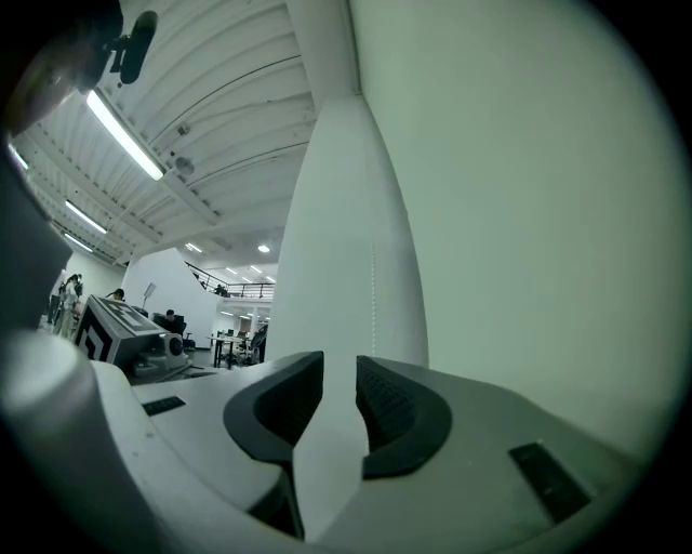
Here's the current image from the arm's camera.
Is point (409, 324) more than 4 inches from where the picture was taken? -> Yep.
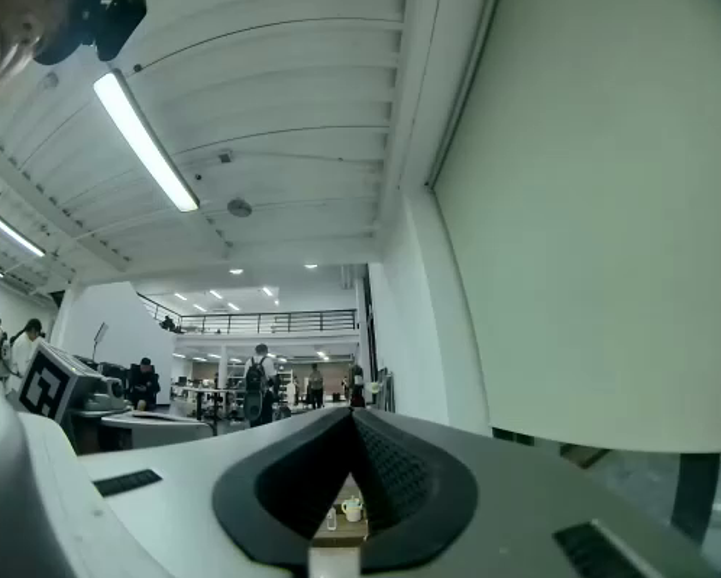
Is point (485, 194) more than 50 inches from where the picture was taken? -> Nope.
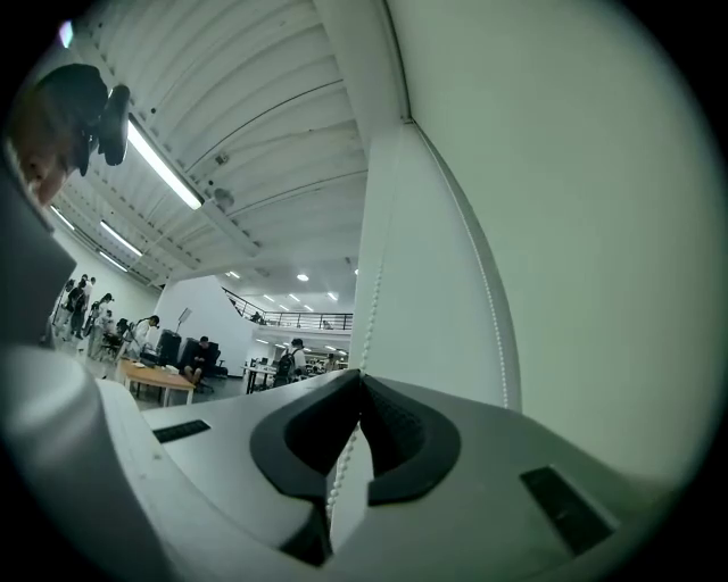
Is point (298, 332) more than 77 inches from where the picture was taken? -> Yep.
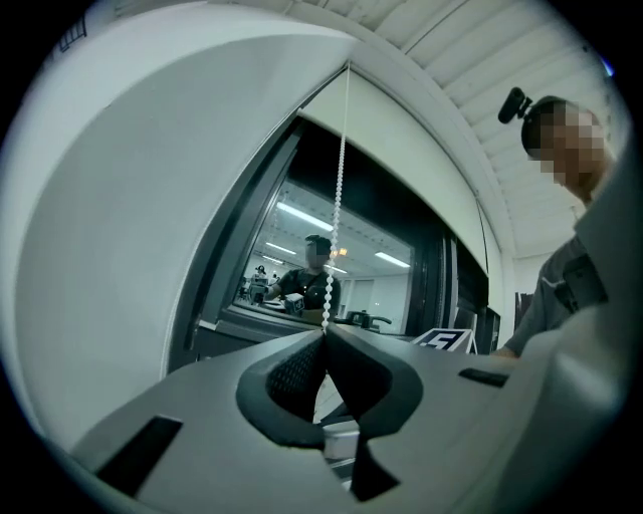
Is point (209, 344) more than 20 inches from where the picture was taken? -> Nope.
